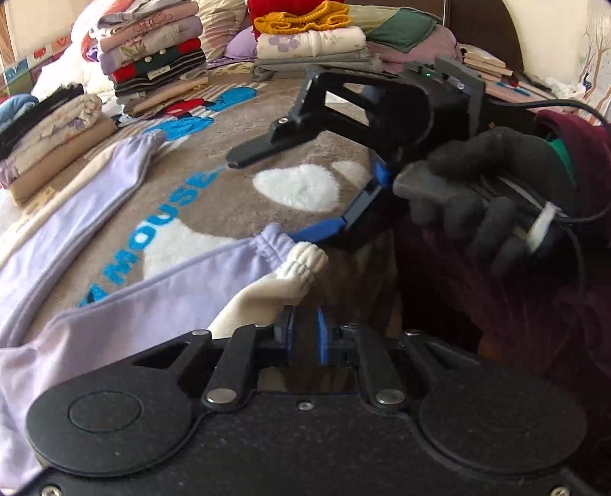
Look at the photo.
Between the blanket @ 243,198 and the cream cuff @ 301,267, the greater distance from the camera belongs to the blanket.
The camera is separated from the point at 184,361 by 7.1 centimetres.
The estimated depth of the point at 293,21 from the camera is 41.4 centimetres.
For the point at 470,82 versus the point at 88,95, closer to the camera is the point at 470,82.
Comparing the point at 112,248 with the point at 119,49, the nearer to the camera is the point at 112,248.
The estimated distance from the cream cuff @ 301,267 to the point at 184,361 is 10.7 centimetres.
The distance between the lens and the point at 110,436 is 4.0 centimetres.
